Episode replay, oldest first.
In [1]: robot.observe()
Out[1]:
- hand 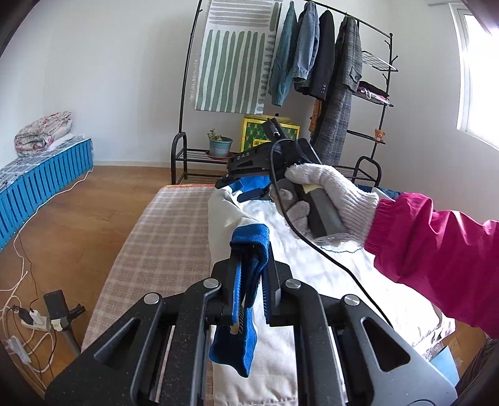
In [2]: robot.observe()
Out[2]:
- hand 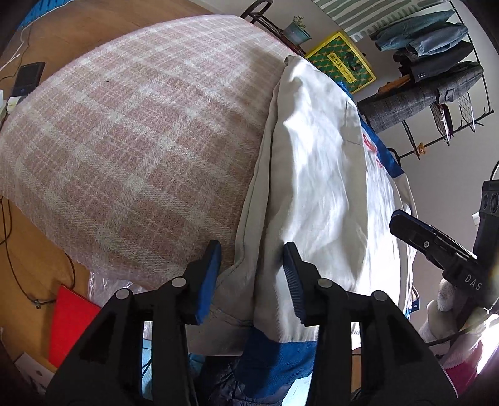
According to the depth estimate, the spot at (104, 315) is 2 inches from the camera.
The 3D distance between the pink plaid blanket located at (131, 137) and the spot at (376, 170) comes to 20 inches.
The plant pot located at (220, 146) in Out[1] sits 45 inches from the camera.
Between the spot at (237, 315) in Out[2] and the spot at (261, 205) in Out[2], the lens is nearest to the spot at (237, 315) in Out[2].
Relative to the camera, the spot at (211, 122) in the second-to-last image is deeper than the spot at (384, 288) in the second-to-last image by 40 inches.
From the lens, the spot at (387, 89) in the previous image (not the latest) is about 40 inches away.
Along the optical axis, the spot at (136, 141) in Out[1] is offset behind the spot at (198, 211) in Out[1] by 35 inches.
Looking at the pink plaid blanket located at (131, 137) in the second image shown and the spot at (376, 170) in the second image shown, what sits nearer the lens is the pink plaid blanket located at (131, 137) in the second image shown.
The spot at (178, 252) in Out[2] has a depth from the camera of 4 inches.
